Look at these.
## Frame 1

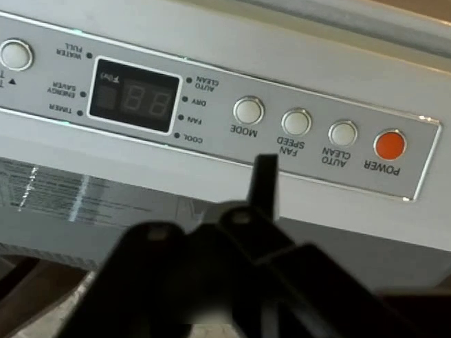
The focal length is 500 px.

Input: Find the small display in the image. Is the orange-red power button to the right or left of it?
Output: right
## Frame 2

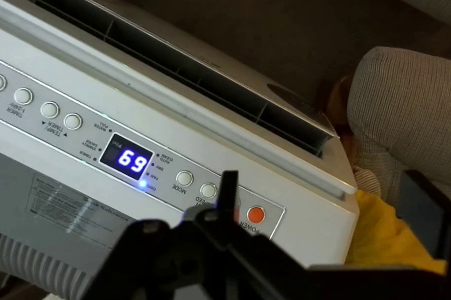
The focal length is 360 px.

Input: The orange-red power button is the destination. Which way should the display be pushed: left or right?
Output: right
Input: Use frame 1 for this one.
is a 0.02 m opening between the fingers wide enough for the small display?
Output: no
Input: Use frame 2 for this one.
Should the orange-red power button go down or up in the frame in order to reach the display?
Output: up
